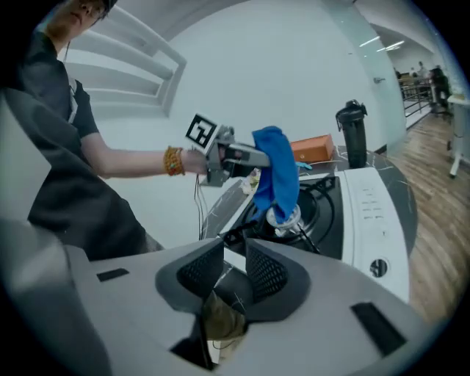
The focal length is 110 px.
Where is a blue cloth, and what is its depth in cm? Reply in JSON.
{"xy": [280, 186], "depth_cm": 20.8}
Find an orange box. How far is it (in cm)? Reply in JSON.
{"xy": [317, 149], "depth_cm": 41.0}
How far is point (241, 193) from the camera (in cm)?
56.5
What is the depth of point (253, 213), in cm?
25.6
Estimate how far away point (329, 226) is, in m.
0.131
